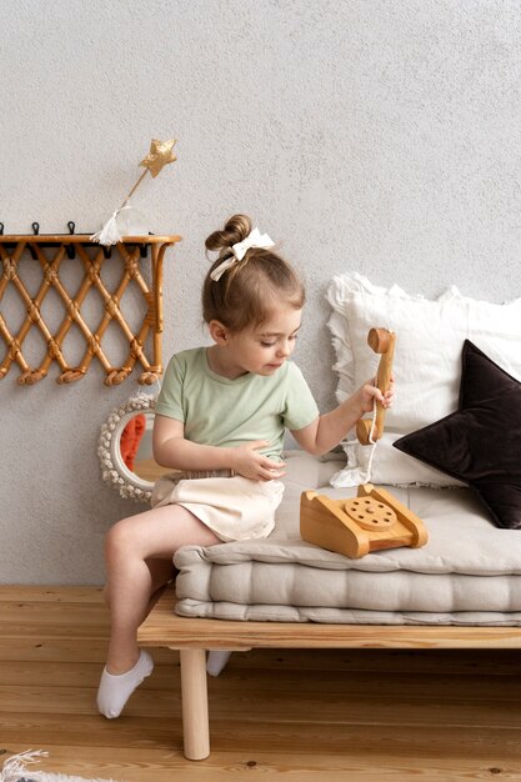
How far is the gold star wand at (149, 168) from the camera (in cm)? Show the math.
Opposite edges: (172, 139), (105, 246)
Real size ≈ 33.8 cm
Size in pixels = √((172 - 105)² + (246 - 139)²) = 126 px
Focal length ≈ 870 px
Distance from the camera = focal length × real size / size in pixels = 870 × 33.8 / 126 = 233.4 cm
